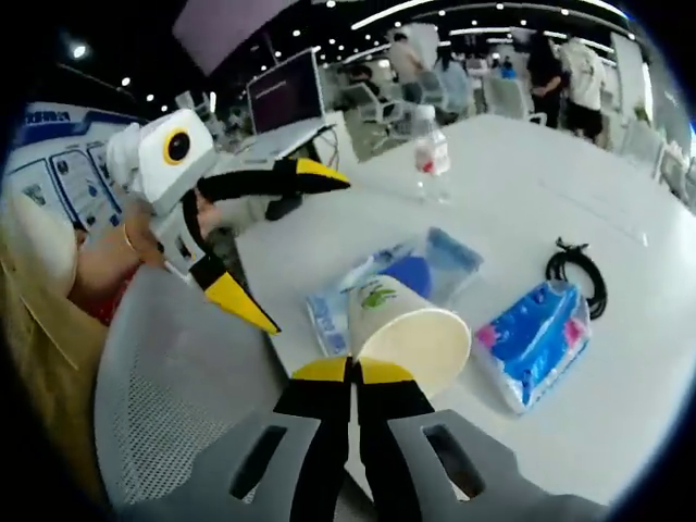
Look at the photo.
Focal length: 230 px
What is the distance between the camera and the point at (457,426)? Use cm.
4.7 centimeters.
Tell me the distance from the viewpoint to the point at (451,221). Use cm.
I'd estimate 34.6 centimeters.
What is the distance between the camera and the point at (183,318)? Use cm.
20.1 centimeters, roughly.
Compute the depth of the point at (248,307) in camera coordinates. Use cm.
The camera is 13.2 centimeters from the point at (248,307).
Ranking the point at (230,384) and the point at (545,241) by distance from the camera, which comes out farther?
The point at (545,241) is farther.
